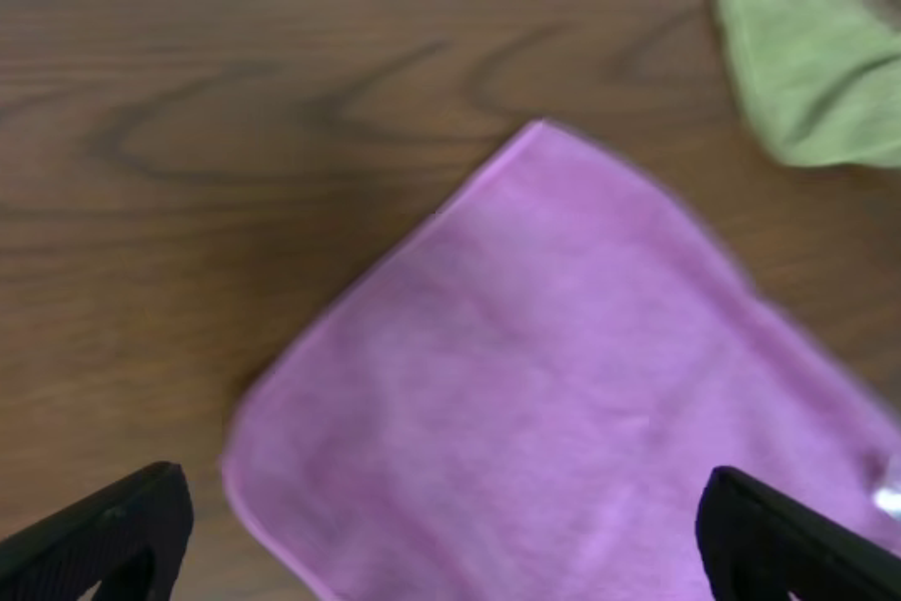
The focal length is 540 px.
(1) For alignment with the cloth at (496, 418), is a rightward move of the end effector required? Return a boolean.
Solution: true
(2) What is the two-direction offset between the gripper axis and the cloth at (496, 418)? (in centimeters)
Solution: right by 2.8 centimeters, down by 9.5 centimeters
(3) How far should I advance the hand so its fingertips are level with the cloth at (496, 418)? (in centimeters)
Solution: about 14.1 centimeters
